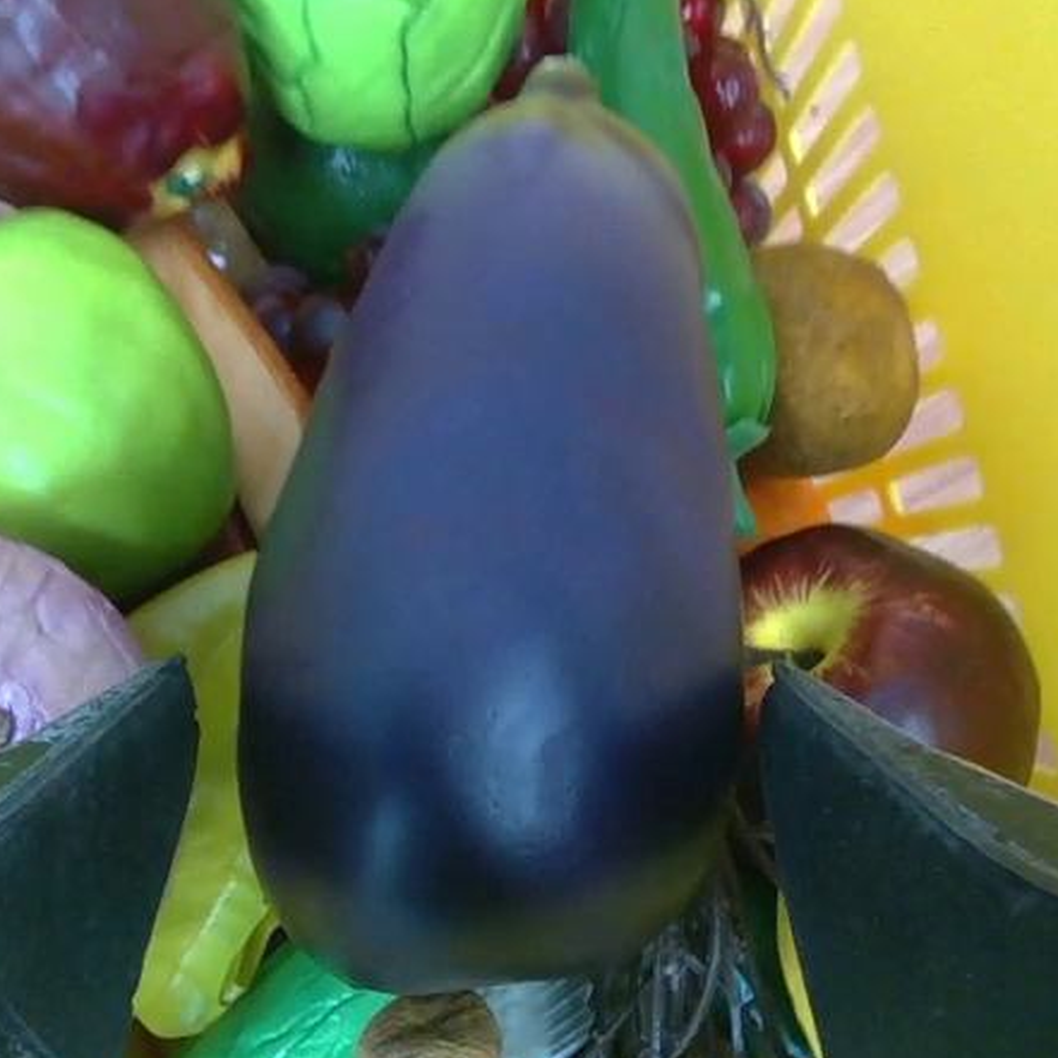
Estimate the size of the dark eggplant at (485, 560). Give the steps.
Actual size: about 12.6 cm
Edges: (469, 126), (501, 982)
Apparent size = sqrt((501 - 469)^2 + (982 - 126)^2) = 857 px
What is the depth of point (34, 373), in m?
0.169
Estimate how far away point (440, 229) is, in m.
0.153
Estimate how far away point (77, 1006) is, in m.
0.103
